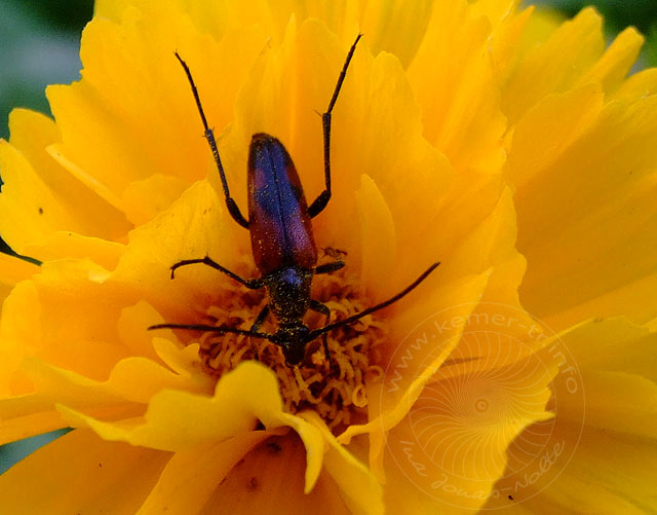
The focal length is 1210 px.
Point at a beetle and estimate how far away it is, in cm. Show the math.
Pixel: (281, 237)
Endpoints: (177, 52), (294, 364)
Span in the image = √((294 - 177)² + (364 - 52)²) = 333 px
True span ≈ 1.3 cm
Distance = focal length · true span / span in the image = 1210 · 1.3 / 333 = 4.7 cm
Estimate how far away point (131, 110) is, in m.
0.05
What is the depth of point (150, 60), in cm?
4.8
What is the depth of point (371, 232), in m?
0.05
